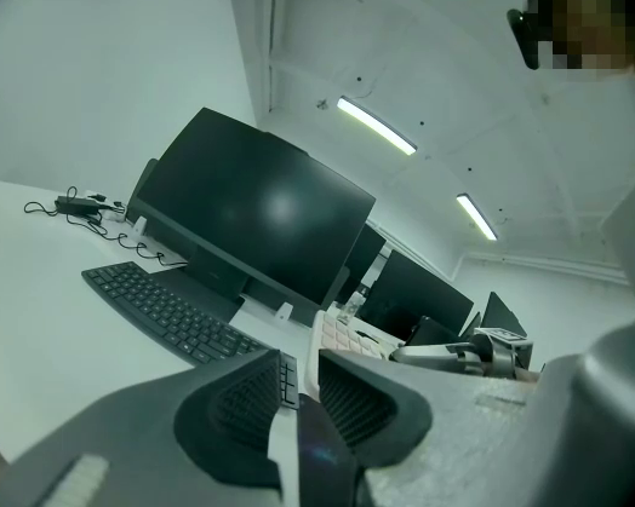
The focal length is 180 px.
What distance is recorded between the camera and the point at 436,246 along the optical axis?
10.874 feet

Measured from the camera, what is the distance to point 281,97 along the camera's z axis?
264.5 centimetres

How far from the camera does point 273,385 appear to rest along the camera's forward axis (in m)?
0.09

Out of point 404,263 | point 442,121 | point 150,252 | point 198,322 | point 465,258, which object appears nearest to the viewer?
point 198,322

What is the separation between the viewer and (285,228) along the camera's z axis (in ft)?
1.30

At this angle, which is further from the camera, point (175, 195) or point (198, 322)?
point (175, 195)

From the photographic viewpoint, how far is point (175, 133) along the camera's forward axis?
1.18 metres

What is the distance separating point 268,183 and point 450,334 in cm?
89.1

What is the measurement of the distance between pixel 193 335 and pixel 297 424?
20.8 centimetres

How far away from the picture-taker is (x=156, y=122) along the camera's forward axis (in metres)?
0.93

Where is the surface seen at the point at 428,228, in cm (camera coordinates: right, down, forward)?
(212.8, -48.9, 327.7)

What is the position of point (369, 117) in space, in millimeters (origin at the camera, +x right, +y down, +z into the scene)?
(656, -1636, 1920)

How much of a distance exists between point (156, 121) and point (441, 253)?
4528mm

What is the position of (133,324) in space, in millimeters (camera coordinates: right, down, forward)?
(-261, 104, 176)

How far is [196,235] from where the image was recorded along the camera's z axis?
350mm

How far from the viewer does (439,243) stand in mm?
3323

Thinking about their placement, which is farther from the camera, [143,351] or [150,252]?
[150,252]

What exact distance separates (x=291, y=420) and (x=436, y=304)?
91.1 cm

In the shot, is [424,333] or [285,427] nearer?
[285,427]

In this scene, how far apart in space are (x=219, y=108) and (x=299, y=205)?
7.247 feet

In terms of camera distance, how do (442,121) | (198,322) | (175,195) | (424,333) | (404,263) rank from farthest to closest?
(442,121), (404,263), (424,333), (175,195), (198,322)

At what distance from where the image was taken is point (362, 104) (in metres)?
2.25

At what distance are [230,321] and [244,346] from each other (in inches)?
4.15
